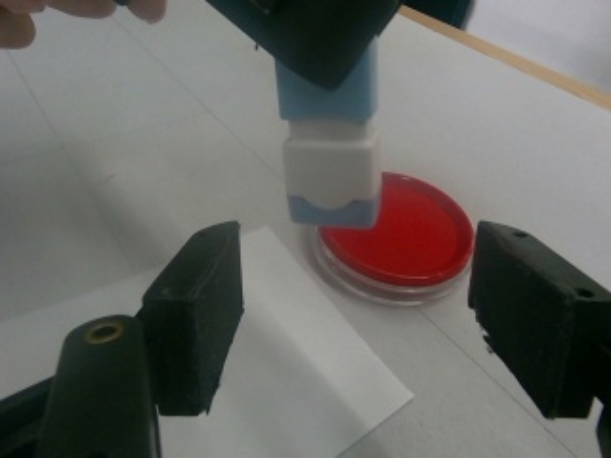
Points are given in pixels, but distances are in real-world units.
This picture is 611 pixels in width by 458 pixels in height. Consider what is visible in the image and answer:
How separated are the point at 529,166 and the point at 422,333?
0.164 metres

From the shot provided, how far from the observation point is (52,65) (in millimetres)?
307

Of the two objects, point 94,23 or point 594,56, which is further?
point 594,56

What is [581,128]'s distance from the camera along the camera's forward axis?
1.034ft

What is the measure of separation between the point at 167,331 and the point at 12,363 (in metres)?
0.115

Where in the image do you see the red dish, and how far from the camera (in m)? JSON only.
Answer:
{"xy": [407, 233], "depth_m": 0.196}

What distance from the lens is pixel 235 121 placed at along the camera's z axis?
0.277 m

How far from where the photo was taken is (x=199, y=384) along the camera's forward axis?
7.4 cm

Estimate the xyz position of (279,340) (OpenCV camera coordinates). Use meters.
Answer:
(-0.010, 0.044, 0.164)

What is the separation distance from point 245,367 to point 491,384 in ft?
0.310

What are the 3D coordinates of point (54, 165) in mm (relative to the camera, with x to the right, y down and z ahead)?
(-136, -35, 229)

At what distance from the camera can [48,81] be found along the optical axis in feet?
0.960

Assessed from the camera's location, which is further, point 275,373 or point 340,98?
point 275,373

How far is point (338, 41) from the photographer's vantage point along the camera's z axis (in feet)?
0.280

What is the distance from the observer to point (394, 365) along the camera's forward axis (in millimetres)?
160

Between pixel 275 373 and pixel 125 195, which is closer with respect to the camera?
pixel 275 373

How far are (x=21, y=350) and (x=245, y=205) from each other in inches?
4.41

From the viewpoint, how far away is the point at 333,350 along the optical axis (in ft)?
0.534
